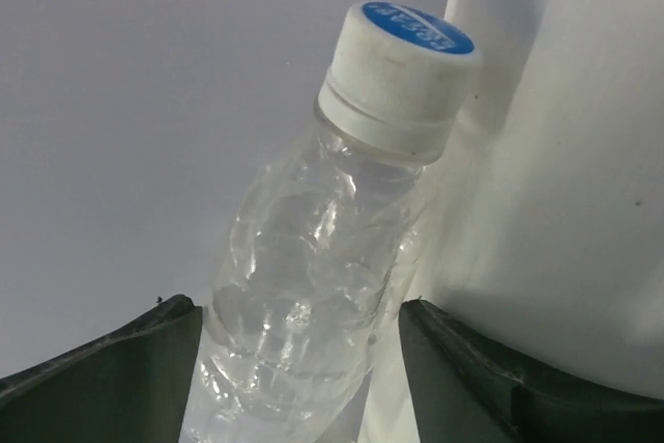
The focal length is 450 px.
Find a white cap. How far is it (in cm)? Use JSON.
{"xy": [396, 85], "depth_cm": 9.2}
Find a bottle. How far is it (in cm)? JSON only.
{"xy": [333, 208], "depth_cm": 11.7}
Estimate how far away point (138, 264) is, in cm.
16.6
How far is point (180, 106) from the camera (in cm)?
13.2
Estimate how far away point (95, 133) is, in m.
0.135
